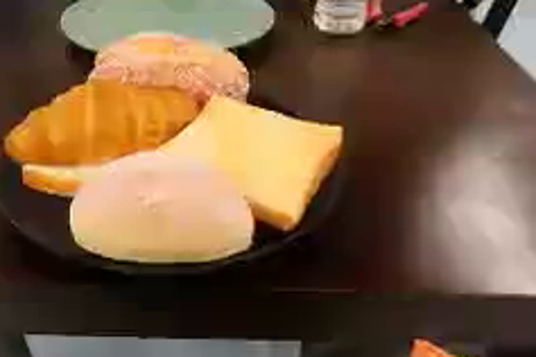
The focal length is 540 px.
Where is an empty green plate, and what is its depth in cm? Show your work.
Position in the image: (168, 16)
Edges: (61, 16), (272, 13)
Span in pixels = sqrt((272 - 61)^2 + (16 - 13)^2) = 211 px
Real span ≈ 25.2 cm
Depth = focal length * real span / span in pixels = 540 * 25.2 / 211 = 64.5 cm
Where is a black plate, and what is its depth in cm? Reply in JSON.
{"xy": [44, 224], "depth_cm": 35.4}
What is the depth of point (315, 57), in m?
0.587
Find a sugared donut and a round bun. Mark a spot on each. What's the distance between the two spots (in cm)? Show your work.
Sugared donut: pixel (173, 64), depth ≈ 43.5 cm
Round bun: pixel (161, 211), depth ≈ 30.9 cm
Offset across the image ≈ 12.7 cm
Depth offset = 43.5 - 30.9 = 12.6 cm
Distance = sqrt(offset across the image^2 + depth offset^2) = sqrt(12.7^2 + 12.6^2) = 17.9 cm
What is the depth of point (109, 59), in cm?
44.8
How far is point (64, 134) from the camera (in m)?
0.375
